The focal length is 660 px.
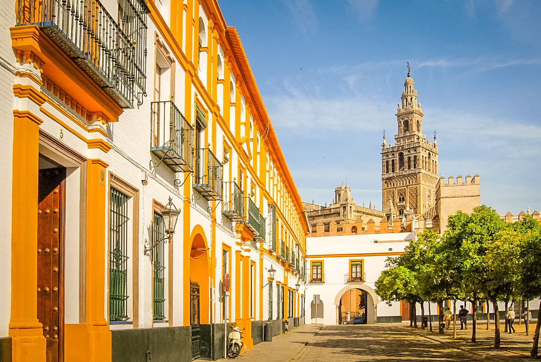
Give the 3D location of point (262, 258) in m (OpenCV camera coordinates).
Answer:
(-0.36, 3.33, 28.19)

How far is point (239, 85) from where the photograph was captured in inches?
887

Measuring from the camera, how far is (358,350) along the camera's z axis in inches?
926

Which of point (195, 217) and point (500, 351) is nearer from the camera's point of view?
point (195, 217)

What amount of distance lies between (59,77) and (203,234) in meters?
8.98

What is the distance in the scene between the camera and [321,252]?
61.3 m

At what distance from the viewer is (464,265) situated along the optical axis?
23.7 meters

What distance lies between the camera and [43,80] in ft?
24.7

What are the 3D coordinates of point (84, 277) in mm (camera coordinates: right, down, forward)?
(-2441, 1272, 8656)

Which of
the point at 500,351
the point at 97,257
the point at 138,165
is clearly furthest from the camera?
the point at 500,351

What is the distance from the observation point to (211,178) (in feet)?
54.7

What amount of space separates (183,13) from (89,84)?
669 centimetres

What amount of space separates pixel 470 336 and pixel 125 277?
87.6ft

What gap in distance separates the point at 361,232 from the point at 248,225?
4169 centimetres

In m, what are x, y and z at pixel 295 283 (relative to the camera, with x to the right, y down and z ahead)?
(1.92, 7.71, 49.66)

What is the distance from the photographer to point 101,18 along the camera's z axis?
358 inches

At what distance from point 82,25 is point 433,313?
5514cm

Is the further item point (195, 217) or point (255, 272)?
point (255, 272)

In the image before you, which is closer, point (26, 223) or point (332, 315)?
point (26, 223)

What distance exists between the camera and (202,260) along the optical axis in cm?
1697

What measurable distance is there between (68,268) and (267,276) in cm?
2184

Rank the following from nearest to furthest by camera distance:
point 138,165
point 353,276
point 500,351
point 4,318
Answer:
point 4,318
point 138,165
point 500,351
point 353,276

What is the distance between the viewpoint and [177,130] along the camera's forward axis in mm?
12711
